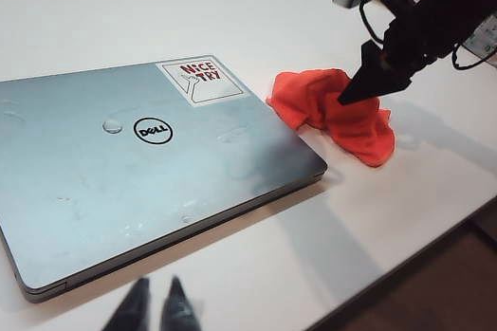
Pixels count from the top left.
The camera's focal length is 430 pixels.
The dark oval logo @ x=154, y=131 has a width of 3.9 centimeters.
